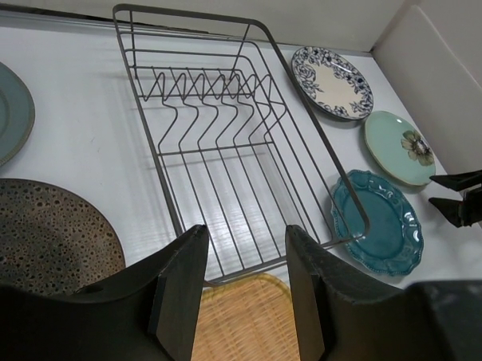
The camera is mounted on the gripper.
sideways offset the brown speckled plate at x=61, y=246 vs gripper 0.221 m left
In this image, is the dish rack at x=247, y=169 less than 0.2 m from the tips of the fingers? Nope
Advance the TCP 0.06 m along its approach direction: would it remain short of the brown speckled plate? Yep
